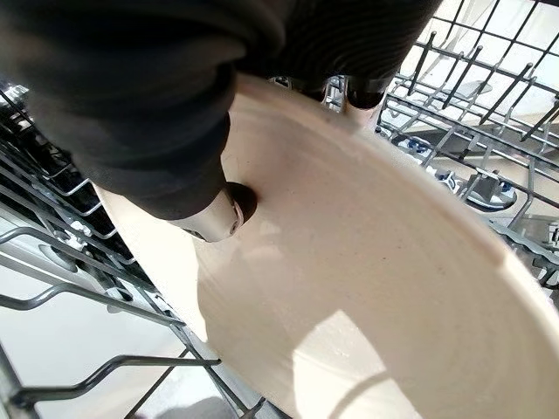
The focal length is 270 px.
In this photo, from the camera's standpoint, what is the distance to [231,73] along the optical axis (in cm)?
5.8

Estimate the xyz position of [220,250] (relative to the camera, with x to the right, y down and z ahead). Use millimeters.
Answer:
(-26, 16, 159)

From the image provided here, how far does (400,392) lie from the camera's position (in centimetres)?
12.1

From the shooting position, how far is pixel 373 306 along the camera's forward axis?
109mm

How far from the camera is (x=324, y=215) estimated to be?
0.303 feet

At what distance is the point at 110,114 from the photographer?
0.153 feet

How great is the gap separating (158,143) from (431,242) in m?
0.071

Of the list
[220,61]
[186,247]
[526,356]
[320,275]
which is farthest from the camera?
[186,247]

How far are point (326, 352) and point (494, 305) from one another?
3.65 inches

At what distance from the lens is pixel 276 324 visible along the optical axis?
0.556 ft

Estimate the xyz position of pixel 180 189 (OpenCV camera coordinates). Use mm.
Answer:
(-20, -8, 64)

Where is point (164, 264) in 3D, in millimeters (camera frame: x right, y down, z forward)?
(-70, 29, 193)

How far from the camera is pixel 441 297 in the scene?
84mm

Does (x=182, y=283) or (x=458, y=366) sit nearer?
(x=458, y=366)

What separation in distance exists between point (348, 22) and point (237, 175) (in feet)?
0.194

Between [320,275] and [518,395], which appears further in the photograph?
[320,275]

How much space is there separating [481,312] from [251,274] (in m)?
0.103

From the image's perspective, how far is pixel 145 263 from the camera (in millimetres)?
199

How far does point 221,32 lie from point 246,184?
0.202ft

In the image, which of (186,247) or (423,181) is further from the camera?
(186,247)

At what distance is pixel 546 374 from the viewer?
69 mm

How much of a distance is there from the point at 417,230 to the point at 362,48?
47 mm

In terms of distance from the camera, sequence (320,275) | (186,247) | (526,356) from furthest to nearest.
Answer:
(186,247)
(320,275)
(526,356)
